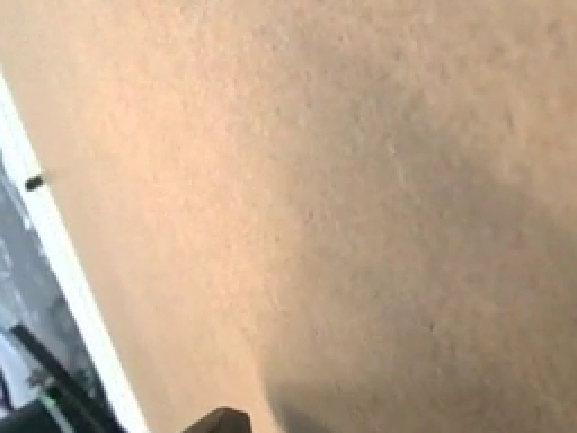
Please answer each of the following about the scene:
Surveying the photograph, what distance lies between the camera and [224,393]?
0.23 m

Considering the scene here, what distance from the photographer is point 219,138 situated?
0.485 feet

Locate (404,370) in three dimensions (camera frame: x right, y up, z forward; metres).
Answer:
(0.014, -0.018, 0.114)

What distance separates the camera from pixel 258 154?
0.13 metres

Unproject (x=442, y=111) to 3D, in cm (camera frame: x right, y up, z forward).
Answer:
(1.3, 0.9, 8.2)

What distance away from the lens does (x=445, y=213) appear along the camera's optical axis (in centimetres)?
8.9

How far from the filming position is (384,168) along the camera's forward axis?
0.10m

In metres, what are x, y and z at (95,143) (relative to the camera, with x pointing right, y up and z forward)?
(-0.043, 0.016, 0.238)

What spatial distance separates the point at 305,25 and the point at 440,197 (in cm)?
2.6

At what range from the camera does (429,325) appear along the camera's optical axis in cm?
10.2

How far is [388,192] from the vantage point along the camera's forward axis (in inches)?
3.90

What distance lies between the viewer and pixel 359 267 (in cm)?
11.5

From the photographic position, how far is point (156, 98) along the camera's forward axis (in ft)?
0.56
